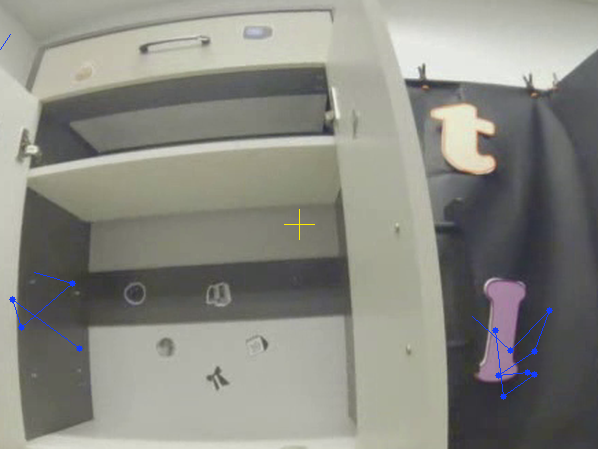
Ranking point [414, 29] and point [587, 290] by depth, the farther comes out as point [414, 29].
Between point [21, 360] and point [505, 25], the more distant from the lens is point [505, 25].
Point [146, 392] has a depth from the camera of 0.736 metres.
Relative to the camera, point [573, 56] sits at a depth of 1.512 metres.
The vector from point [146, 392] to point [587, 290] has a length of 1.165 metres.
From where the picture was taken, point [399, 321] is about 0.321 metres away.
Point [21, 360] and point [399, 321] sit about 0.528 metres from each other.
